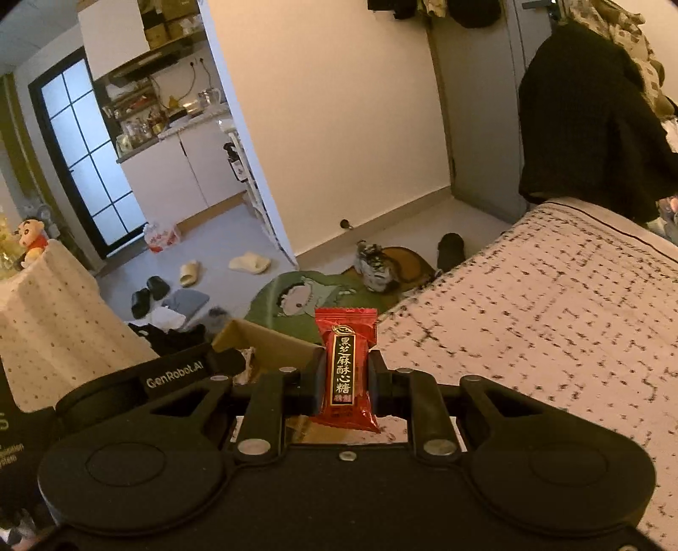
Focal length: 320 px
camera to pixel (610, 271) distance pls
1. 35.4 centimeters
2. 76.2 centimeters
1.
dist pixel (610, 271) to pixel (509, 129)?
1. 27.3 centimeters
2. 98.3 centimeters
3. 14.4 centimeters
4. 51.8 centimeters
2.
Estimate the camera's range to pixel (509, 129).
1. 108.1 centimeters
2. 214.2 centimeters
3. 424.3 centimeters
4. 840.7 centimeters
1.
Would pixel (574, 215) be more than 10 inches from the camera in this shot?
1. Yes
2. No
1.
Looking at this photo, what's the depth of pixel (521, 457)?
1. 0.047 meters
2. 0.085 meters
1.
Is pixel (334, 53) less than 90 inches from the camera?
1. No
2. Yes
2.
